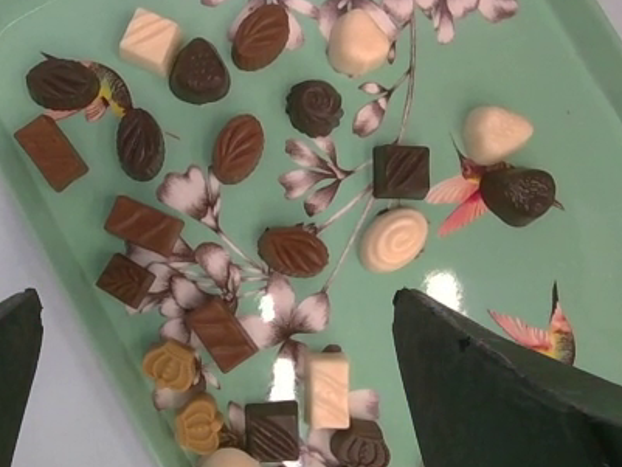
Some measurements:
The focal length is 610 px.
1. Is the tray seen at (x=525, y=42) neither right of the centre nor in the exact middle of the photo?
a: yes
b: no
b
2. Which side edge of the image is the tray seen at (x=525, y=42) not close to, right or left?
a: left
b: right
a
